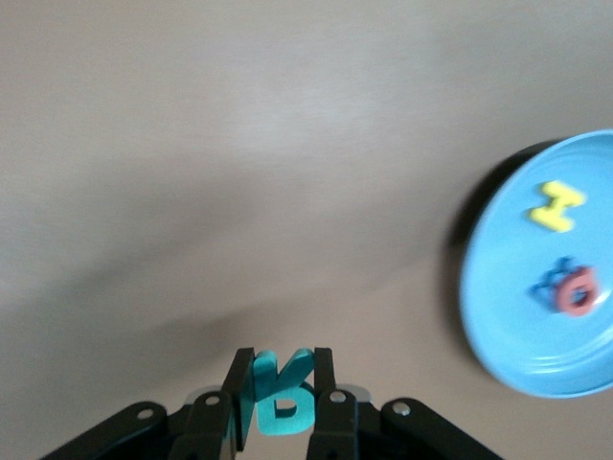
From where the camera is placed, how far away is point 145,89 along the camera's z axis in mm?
214

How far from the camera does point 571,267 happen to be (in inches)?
10.84

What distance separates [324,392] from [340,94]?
0.592 feet

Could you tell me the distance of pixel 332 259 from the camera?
25.3 cm

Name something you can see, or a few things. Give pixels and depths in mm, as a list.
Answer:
- dark blue letter (553,281): 274 mm

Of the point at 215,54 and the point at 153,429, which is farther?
the point at 215,54

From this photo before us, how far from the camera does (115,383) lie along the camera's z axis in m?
0.242

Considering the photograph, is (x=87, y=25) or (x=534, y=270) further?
(x=534, y=270)

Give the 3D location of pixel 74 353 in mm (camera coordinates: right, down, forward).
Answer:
(-149, 78, 234)

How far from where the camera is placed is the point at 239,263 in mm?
242

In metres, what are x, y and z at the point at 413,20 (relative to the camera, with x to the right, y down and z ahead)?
(0.067, -0.134, 0.234)

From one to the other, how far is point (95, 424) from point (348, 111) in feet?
0.871

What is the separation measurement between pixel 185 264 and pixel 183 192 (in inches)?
1.83

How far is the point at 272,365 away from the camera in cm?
14.9

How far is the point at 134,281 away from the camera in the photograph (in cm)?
23.3

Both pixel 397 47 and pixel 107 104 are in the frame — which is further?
pixel 397 47

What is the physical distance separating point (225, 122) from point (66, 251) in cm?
12.4

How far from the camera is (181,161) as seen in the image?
0.736ft
